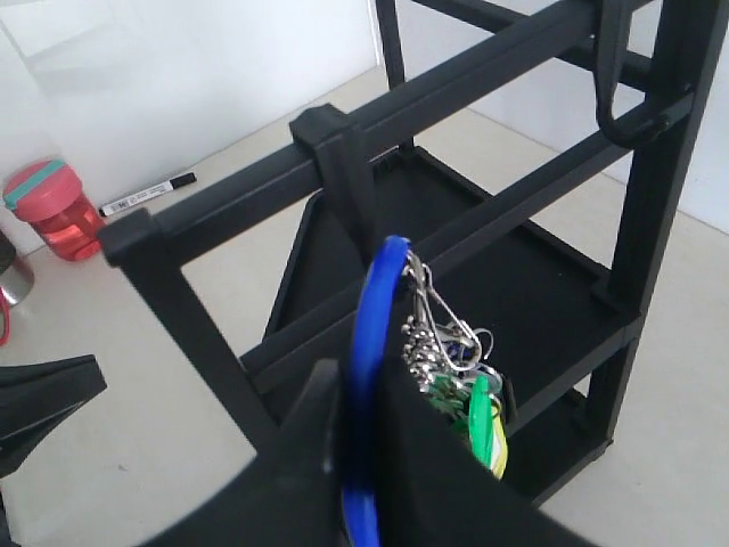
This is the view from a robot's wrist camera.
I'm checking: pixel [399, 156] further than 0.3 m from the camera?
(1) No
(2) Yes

(2)

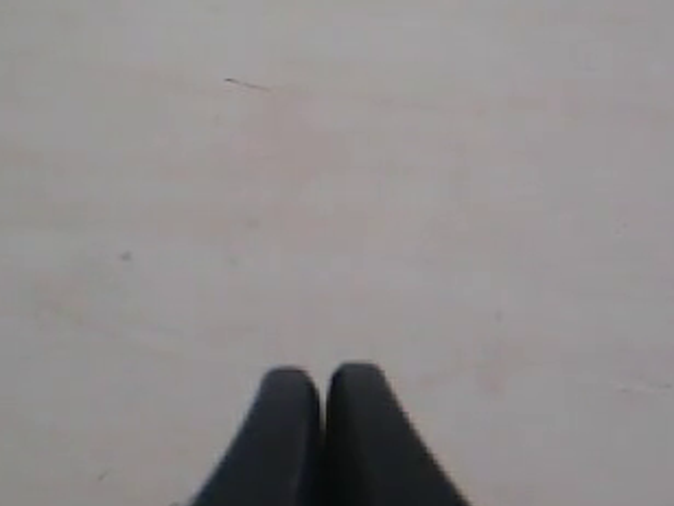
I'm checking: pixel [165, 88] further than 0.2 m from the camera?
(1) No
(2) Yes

(2)

